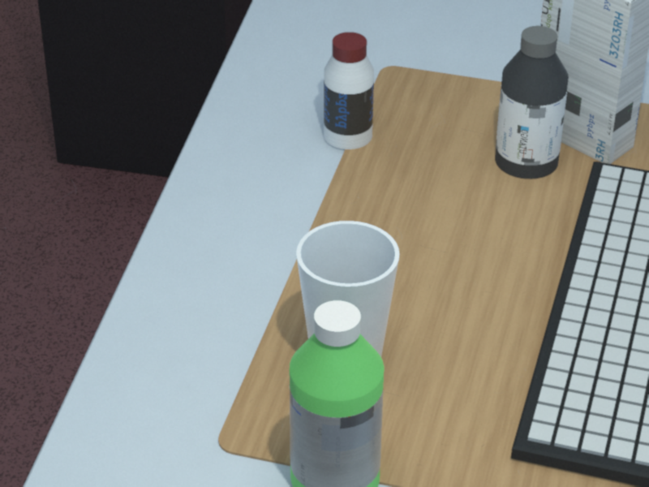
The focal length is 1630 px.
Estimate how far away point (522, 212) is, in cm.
138.3
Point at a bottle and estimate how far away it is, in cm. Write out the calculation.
Location: (336, 403)
Opposite edges: (290, 393), (382, 393)
Apparent size = 382 - 290 = 92 px
Actual size ≈ 6.1 cm
Distance = focal length * actual size / apparent size = 1630 * 6.1 / 92 = 108.1 cm
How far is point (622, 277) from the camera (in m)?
1.29
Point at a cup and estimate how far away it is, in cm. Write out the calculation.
Location: (350, 264)
Opposite edges: (299, 276), (392, 293)
Apparent size = sqrt((392 - 299)^2 + (293 - 276)^2) = 95 px
Actual size ≈ 6.8 cm
Distance = focal length * actual size / apparent size = 1630 * 6.8 / 95 = 116.7 cm
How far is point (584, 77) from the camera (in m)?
1.41
